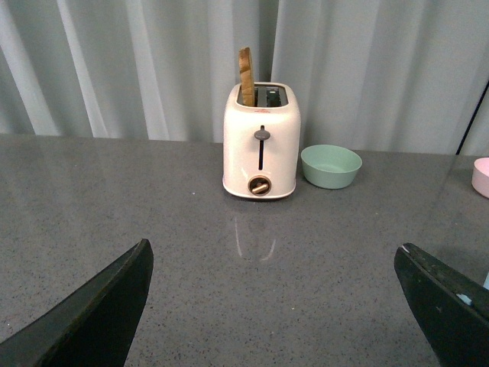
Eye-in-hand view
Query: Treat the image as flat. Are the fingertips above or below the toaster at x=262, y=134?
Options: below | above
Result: below
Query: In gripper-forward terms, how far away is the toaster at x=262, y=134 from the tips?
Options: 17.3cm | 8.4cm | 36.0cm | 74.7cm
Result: 36.0cm
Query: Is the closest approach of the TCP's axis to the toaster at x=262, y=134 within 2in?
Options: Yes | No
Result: No
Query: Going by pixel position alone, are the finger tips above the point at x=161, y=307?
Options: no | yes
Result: yes
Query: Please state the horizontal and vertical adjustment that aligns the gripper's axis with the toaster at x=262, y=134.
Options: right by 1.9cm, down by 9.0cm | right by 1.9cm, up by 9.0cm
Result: right by 1.9cm, down by 9.0cm
